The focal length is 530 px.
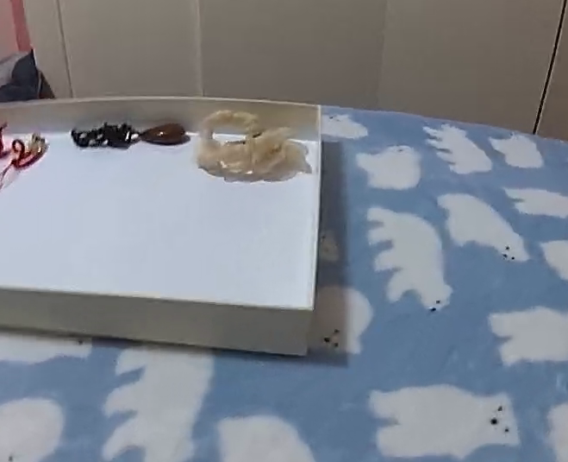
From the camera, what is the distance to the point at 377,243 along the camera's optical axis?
34.3 cm

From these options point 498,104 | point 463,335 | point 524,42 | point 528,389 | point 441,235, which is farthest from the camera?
point 498,104

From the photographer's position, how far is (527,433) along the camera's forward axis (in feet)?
0.76

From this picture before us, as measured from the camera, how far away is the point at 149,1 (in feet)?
3.50

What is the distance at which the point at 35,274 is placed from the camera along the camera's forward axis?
0.999ft

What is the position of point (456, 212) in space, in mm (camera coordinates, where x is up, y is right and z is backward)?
(17, 126, -376)

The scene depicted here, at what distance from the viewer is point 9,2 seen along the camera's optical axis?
1553 millimetres

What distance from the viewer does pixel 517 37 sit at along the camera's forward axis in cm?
109.1

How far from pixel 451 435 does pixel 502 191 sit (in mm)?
239

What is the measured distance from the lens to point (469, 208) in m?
0.38

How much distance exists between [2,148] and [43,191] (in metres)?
0.09

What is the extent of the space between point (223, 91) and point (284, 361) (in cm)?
102.8

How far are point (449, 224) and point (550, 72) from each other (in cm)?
100.7

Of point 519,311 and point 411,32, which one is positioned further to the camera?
point 411,32

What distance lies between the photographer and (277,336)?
25.4 centimetres

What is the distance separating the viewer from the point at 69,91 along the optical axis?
1.18 metres

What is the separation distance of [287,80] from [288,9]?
17.0 cm

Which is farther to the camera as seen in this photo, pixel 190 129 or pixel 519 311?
pixel 190 129

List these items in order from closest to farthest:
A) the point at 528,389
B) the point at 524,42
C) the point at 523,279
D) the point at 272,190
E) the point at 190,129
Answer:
1. the point at 528,389
2. the point at 523,279
3. the point at 272,190
4. the point at 190,129
5. the point at 524,42

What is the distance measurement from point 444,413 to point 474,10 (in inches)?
42.38

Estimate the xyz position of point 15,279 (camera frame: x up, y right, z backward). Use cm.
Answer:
(-2.4, -16.7, -30.0)

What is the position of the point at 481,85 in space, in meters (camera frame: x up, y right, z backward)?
(0.360, 0.462, -1.172)

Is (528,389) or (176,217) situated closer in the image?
(528,389)
